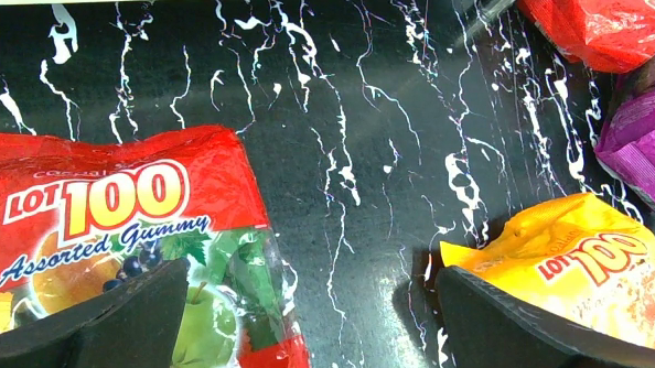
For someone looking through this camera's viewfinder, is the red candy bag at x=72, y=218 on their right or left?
left
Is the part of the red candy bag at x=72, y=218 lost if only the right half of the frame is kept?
yes
